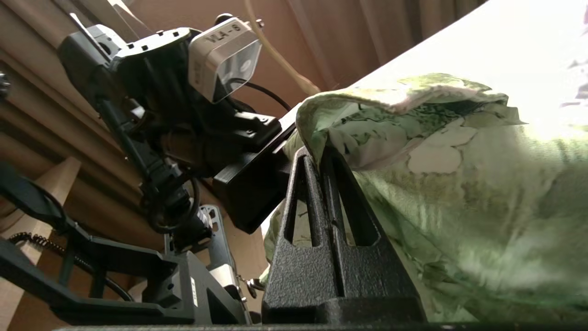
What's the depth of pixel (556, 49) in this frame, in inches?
Maybe 24.8 inches.

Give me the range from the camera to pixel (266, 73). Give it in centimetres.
176.5 centimetres or so.

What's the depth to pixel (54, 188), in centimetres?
About 113.3 centimetres from the camera.

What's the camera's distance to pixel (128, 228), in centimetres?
Close to 169.8 centimetres.

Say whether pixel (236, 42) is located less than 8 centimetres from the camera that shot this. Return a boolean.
False

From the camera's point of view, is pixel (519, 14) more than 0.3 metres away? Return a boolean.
True

